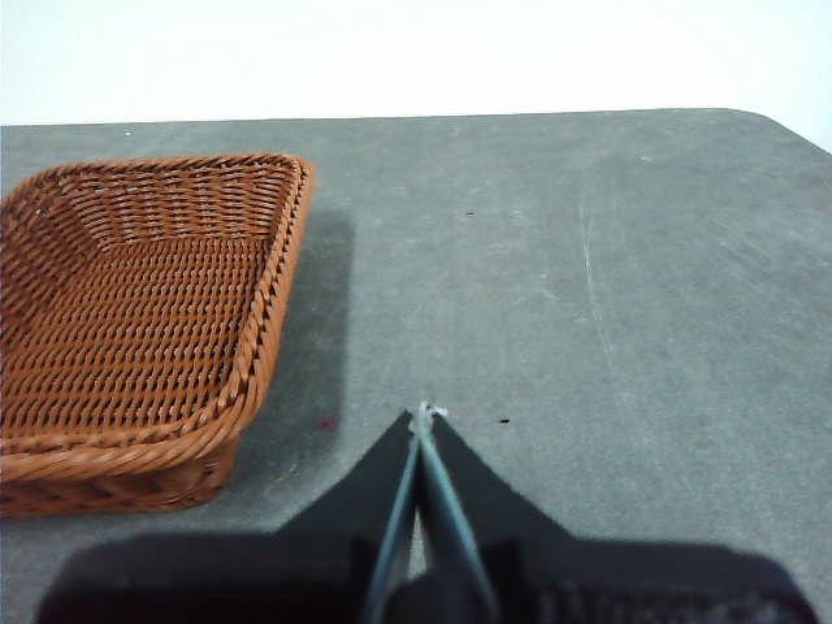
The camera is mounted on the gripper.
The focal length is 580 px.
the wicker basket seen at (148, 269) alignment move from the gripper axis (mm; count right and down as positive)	(-182, 43)
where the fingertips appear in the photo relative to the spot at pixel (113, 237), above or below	below
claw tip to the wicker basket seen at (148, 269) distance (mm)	317
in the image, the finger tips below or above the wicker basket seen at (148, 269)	below
